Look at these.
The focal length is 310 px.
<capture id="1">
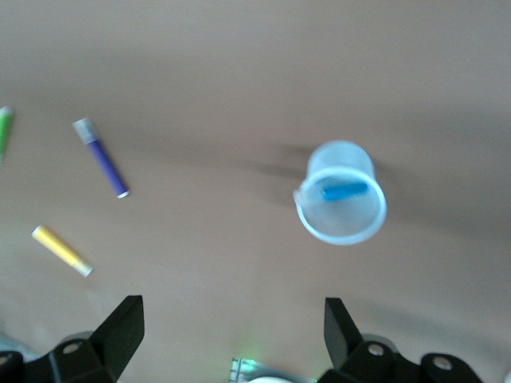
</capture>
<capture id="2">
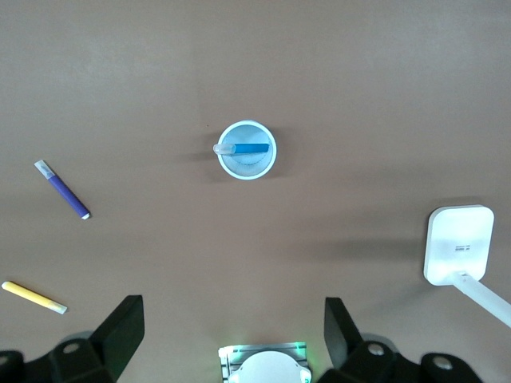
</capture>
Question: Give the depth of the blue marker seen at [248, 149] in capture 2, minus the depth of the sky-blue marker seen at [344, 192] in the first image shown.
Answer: 11.7 cm

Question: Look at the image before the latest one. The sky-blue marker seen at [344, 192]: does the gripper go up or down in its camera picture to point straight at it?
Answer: up

